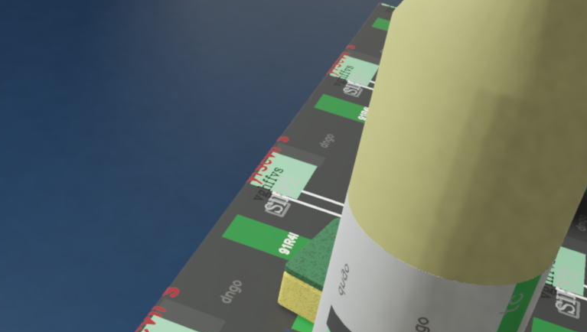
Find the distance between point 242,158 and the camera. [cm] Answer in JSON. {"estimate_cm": 224.8}
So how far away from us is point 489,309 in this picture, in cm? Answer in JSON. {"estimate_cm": 32.5}
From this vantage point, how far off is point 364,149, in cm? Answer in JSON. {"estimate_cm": 33.0}
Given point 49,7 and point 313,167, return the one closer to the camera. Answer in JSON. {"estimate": "point 313,167"}
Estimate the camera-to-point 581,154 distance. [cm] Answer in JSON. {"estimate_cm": 29.4}
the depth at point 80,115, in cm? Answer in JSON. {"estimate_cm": 228.8}
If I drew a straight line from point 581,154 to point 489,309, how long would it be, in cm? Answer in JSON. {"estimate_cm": 7.0}
